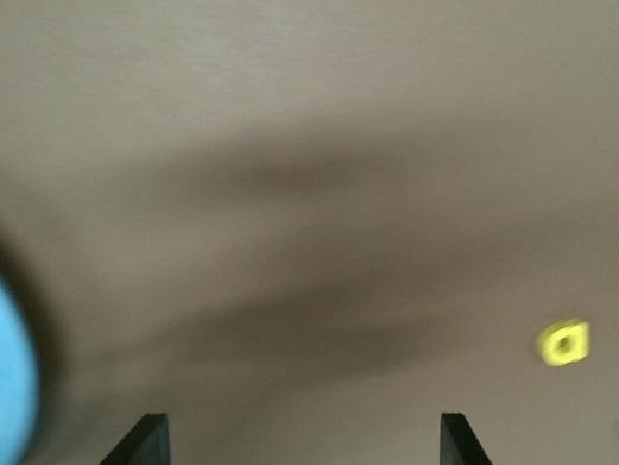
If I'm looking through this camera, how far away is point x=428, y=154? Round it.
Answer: 23 centimetres
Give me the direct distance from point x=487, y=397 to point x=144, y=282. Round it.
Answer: 21 centimetres
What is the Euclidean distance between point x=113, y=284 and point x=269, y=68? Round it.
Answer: 13 centimetres
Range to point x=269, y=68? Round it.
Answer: 21 centimetres
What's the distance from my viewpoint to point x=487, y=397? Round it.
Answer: 27 centimetres
